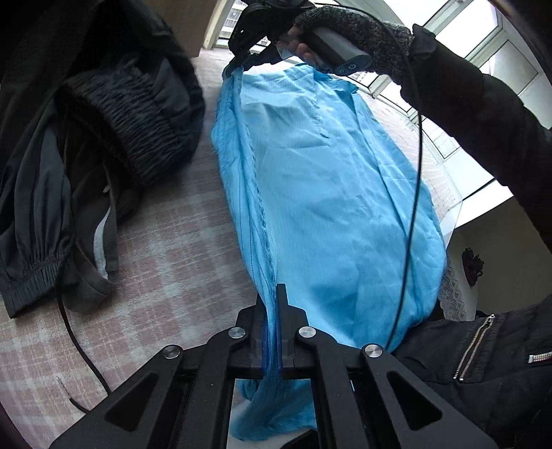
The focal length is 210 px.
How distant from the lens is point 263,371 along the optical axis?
63 millimetres

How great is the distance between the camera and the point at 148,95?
0.134 m

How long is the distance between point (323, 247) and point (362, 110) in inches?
16.97

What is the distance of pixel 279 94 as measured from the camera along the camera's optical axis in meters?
0.327

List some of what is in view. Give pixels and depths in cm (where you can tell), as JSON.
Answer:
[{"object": "black cable", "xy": [82, 352]}, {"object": "light blue pinstriped garment", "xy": [328, 193], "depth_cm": 26.0}]

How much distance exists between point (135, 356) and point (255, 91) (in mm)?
402

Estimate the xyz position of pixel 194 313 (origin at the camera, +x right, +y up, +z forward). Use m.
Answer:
(-0.067, -0.066, 0.160)

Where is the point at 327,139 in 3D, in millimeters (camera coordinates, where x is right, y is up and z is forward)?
(89, 157, 324)

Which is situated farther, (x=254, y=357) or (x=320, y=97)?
(x=320, y=97)

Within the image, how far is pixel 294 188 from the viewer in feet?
0.800

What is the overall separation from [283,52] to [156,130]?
0.207 metres

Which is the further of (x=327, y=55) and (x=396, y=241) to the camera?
(x=396, y=241)

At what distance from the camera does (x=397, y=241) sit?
0.284 meters

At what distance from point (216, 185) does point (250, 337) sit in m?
0.178

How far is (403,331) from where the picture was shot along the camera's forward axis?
0.756ft

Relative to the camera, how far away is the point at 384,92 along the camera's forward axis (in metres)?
0.783

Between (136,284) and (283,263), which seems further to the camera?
(283,263)

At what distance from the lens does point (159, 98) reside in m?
0.143
